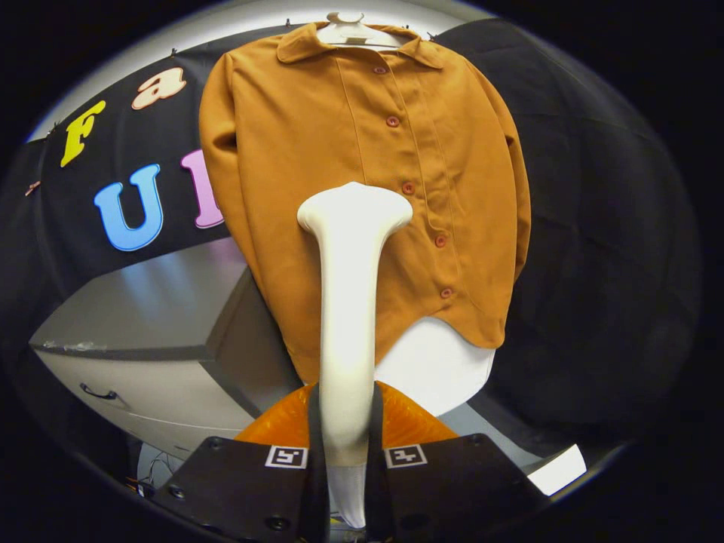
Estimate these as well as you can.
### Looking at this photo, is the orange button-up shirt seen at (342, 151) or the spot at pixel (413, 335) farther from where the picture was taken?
the spot at pixel (413, 335)

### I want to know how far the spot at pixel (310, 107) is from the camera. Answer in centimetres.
23.6 centimetres

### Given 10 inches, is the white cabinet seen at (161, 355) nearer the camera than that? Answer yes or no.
yes

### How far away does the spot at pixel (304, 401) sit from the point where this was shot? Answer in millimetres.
110 millimetres

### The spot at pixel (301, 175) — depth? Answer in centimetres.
26.4 centimetres

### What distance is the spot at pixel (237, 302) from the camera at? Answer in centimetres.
22.3 centimetres

